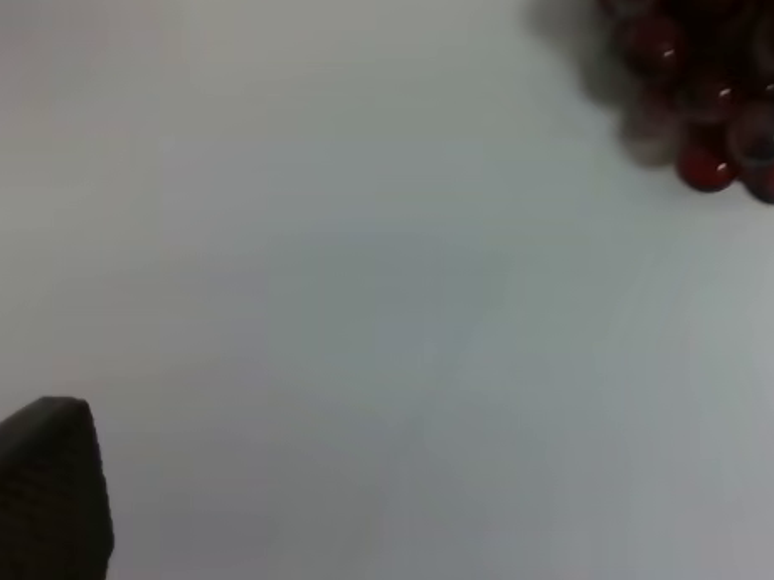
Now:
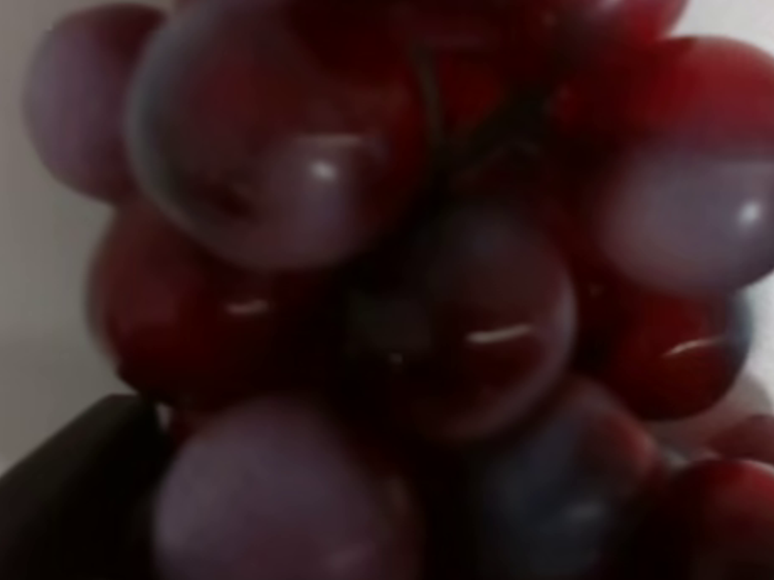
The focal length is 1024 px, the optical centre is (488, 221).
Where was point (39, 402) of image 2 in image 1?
out of view
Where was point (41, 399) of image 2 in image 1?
out of view
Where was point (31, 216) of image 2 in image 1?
out of view
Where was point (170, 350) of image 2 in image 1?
out of view
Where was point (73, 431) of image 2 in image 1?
on the gripper
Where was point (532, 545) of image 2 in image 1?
out of view
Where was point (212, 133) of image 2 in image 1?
out of view
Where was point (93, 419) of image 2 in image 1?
on the gripper
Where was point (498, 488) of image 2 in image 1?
out of view
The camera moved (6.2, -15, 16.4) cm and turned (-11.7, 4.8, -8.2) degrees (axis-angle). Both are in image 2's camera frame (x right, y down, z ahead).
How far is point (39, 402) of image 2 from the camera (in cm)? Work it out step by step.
In image 1: out of view, so can't triangulate
Depth by eye ≈ 12.3 cm
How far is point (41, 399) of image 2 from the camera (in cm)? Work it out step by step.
In image 1: out of view, so can't triangulate
Depth by eye ≈ 12.3 cm
